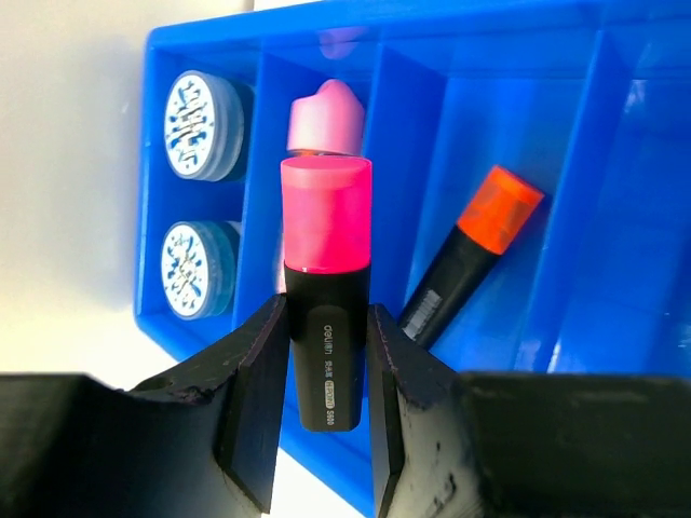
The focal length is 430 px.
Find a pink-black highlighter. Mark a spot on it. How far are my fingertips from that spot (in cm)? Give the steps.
Where the fingertips would meet: at (328, 310), depth ≈ 14.9 cm
Pink-black highlighter: at (327, 189), depth ≈ 11.4 cm
Ahead = object depth - fingertip depth = 11.4 - 14.9 = -3.5 cm
Right of the fingertips ≈ 0.1 cm
Down from the fingertips ≈ -3.6 cm
Straight-line distance = sqrt(ahead^2 + right^2 + down^2) = sqrt((-3.5)^2 + 0.1^2 + (-3.6)^2) = 5.0 cm
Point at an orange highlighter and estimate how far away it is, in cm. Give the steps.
Pixel: (504, 202)
Edge pixels: (444, 243), (487, 273)
Apparent size = sqrt((487 - 444)^2 + (273 - 243)^2) = 52 px
True size ≈ 2.5 cm
Distance from the camera = focal length * true size / apparent size = 430 * 2.5 / 52 = 20.7 cm
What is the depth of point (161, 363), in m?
0.348
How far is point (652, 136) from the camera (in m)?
0.162
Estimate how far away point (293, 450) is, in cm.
19.6
